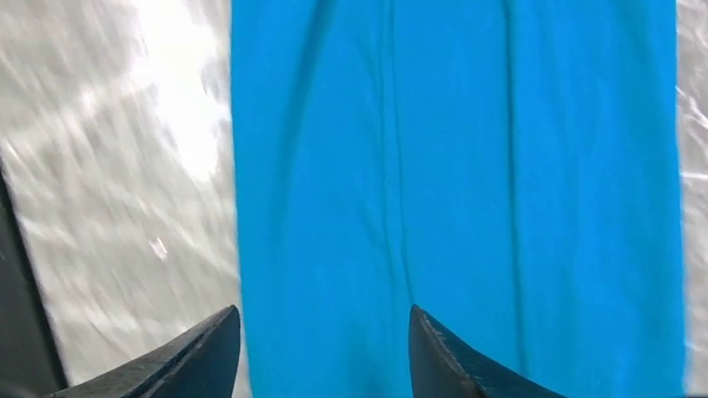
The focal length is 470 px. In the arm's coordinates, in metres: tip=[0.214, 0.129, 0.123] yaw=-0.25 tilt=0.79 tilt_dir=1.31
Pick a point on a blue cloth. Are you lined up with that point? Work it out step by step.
Blue cloth: at (456, 146)
Spot straight below the gripper: (329, 279)
Error right in the image ~ 0.070 m
Error up in the image ~ 0.074 m
Image right, in the arm's axes = (cos(yaw), sin(yaw)) = (cos(-0.25), sin(-0.25)) = (0.969, -0.247)
Image up, in the arm's axes = (-sin(yaw), cos(yaw)) = (0.247, 0.969)
Move = error right * image right + error up * image up = 0.070 * (0.969, -0.247) + 0.074 * (0.247, 0.969) = (0.086, 0.054) m
Target = tip + move = (0.214, 0.129) + (0.086, 0.054) = (0.300, 0.183) m
Length of the move = sqrt(0.086**2 + 0.054**2) = 0.102 m
Lined up (within 0.02 m)? 0.102 >= 0.02, so no
